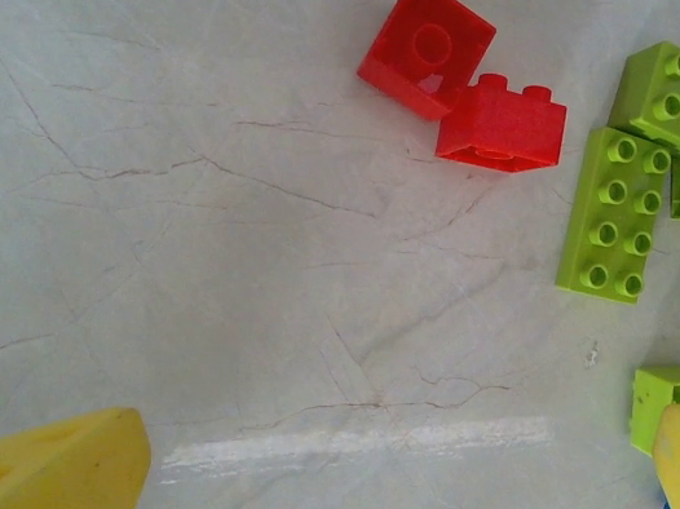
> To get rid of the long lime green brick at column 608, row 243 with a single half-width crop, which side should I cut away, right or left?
right
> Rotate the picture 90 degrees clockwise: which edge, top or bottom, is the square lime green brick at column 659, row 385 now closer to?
bottom
